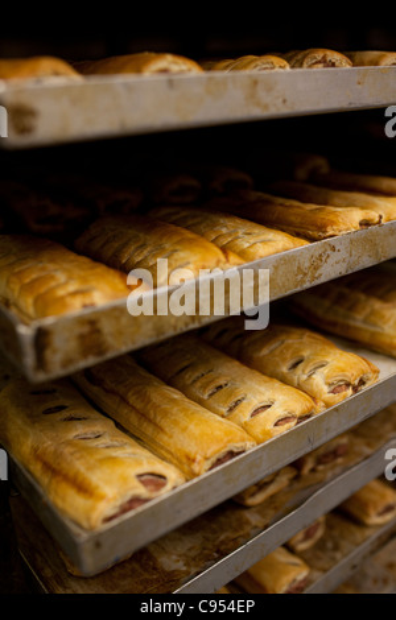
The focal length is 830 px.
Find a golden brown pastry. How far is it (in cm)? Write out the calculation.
Location: (163, 416)
Endpoints: (83, 371), (232, 457)
Size in the image = √((232 - 83)² + (457 - 371)²) = 172 px
Real size ≈ 11.5 cm
Depth = focal length × real size / size in the image = 830 × 11.5 / 172 = 55.5 cm
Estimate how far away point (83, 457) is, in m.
0.505
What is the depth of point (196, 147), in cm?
75.9
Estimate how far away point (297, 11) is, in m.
0.724
